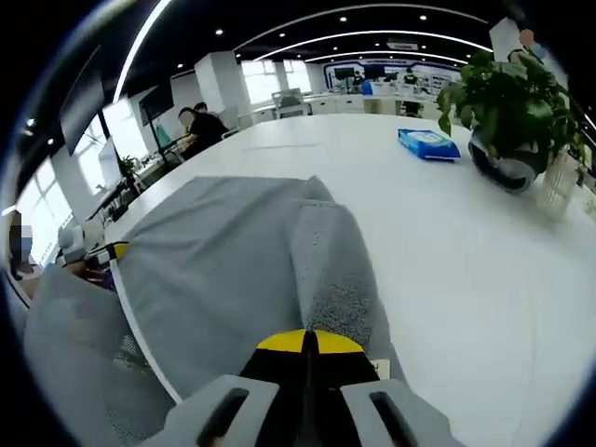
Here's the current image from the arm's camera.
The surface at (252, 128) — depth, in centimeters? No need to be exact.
110 cm
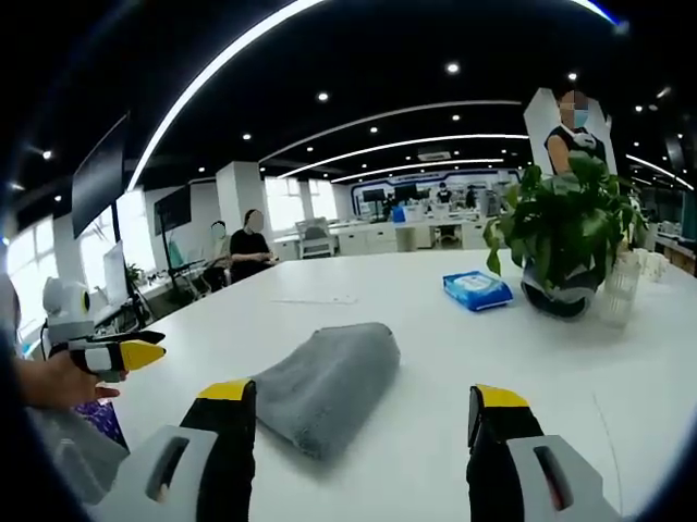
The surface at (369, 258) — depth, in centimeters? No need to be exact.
111 cm
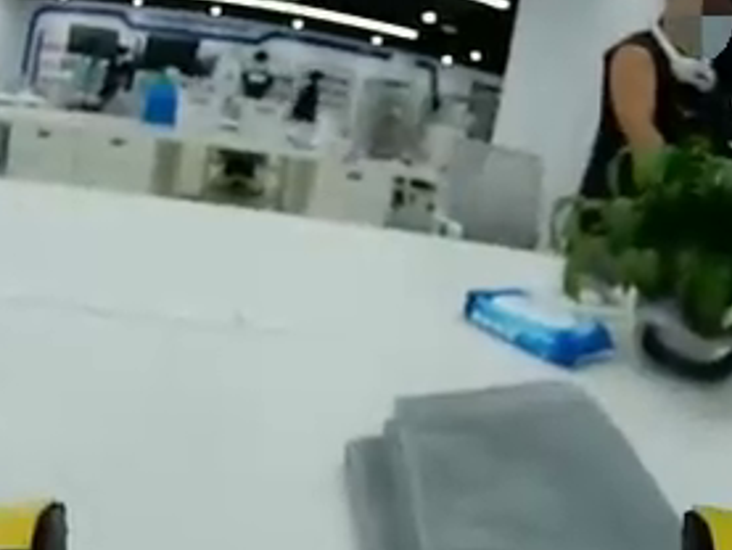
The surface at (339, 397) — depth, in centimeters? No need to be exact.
43 cm
